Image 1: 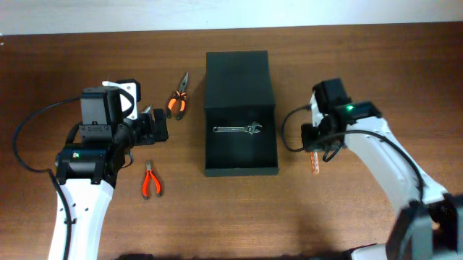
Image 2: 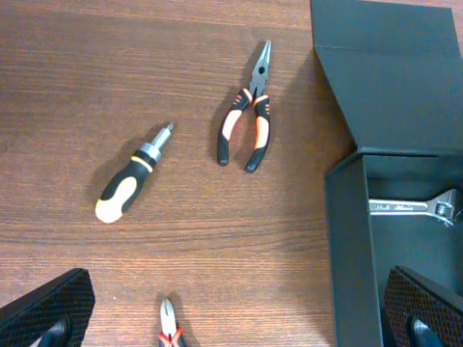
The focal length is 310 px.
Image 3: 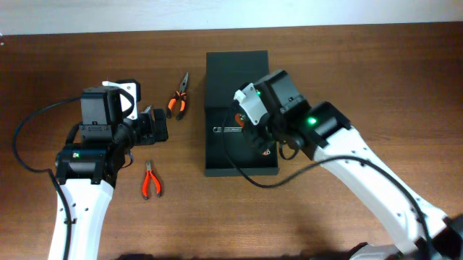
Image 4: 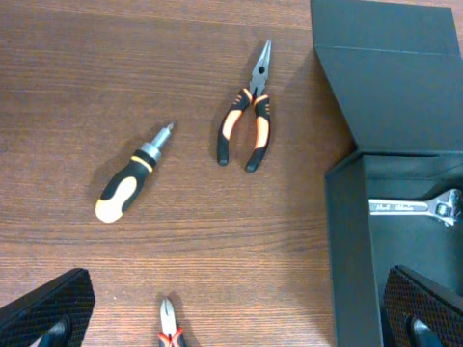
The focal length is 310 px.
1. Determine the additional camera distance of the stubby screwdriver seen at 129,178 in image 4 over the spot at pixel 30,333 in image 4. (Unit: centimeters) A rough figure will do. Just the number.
23
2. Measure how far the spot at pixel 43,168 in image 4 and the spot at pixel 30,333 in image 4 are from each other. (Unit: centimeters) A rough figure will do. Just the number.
30
